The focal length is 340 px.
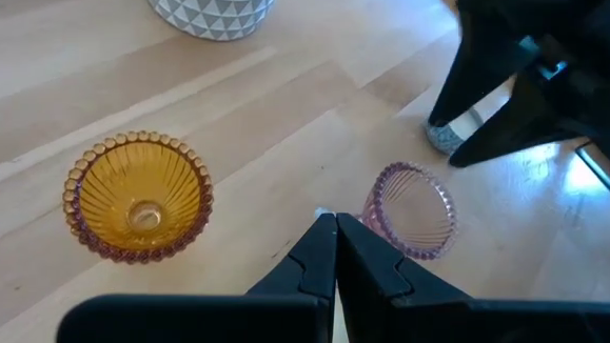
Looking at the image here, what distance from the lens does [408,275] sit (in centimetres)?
6.6

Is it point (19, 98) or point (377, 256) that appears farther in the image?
point (19, 98)

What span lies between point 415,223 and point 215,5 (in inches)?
9.73

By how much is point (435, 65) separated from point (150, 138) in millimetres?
398

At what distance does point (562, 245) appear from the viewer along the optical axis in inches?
16.13

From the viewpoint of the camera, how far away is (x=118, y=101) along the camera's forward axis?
27.6cm

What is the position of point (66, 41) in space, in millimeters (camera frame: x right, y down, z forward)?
(-199, -109, 279)

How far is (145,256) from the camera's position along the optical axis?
0.523 ft

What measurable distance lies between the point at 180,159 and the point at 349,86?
242mm

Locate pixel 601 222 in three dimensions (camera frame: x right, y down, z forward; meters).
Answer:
(0.396, 0.068, 0.456)

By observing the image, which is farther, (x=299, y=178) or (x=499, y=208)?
(x=499, y=208)

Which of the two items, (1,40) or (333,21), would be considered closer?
(1,40)

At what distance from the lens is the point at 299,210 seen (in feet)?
0.981

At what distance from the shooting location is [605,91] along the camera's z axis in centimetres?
13.1

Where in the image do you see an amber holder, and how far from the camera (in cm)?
[138,196], 21.0 cm

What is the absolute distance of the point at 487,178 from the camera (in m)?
0.407

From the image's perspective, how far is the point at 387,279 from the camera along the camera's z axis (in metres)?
0.065

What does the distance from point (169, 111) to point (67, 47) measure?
0.315ft
